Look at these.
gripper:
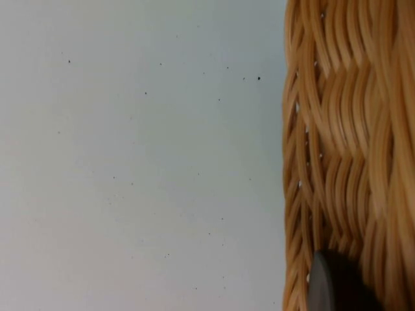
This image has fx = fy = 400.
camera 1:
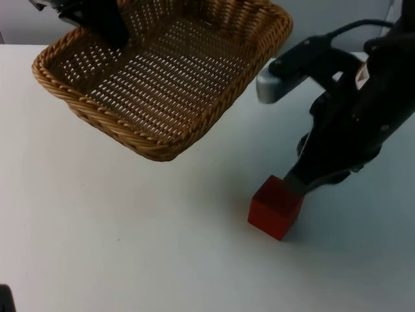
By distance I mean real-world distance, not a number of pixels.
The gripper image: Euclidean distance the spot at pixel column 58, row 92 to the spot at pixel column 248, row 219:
155 mm.
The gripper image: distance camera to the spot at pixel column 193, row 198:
278 mm.
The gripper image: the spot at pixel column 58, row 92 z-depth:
251 mm.
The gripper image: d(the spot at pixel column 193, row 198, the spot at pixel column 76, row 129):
90 mm.
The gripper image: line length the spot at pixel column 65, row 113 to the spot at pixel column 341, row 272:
204 mm.
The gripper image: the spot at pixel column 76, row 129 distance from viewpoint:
254 mm.
